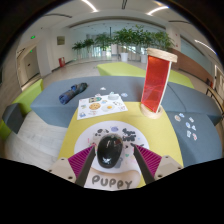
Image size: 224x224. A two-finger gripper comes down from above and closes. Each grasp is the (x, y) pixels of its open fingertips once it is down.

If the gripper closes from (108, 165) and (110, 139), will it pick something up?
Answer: No

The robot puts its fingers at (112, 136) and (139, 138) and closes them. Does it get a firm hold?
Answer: No

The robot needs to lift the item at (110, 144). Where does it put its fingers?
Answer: [[95, 147], [125, 154]]

